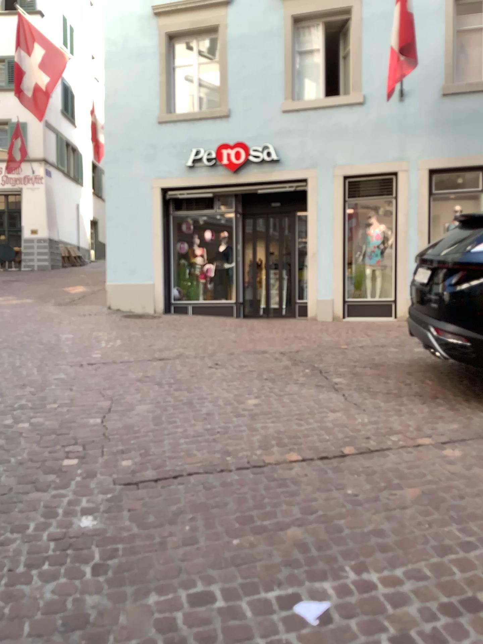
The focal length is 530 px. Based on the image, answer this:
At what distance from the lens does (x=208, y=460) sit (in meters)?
3.29

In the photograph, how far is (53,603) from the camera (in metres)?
2.01

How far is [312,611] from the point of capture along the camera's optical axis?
6.36ft

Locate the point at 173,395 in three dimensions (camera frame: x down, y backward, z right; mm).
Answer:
(643, -4566, -593)

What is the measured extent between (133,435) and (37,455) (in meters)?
0.63

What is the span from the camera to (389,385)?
4836 mm

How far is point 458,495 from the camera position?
2.79 metres

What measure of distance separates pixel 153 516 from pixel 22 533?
606 mm

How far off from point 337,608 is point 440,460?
1.55m

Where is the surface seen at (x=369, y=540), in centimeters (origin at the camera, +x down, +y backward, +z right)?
(99, -239, 57)

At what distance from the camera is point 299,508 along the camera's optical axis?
2.70 m

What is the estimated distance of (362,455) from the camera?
3328 mm

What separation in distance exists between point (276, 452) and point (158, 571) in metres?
1.34

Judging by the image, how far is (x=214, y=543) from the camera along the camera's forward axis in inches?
94.4

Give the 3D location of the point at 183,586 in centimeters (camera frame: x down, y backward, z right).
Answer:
(105, -210, -23)

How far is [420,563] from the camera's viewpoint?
221cm
